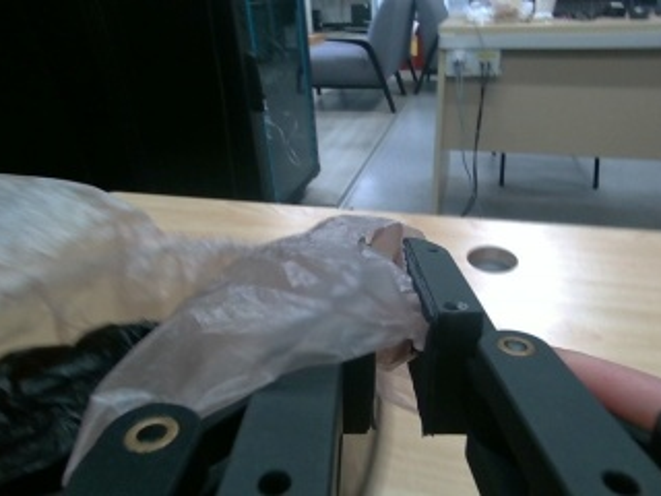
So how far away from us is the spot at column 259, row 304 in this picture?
Looks like 0.082 meters.

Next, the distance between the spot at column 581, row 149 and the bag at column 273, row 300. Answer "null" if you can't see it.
Around 1.635 meters, point to point.

